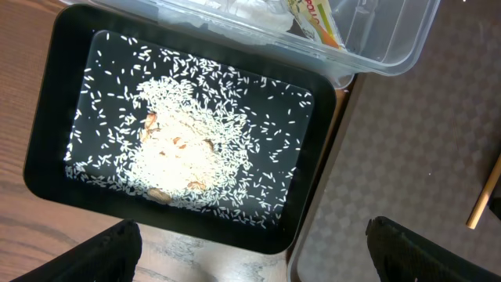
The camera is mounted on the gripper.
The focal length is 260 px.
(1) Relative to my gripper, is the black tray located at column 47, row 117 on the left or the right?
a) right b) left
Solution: b
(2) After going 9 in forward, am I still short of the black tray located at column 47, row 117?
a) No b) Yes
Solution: a
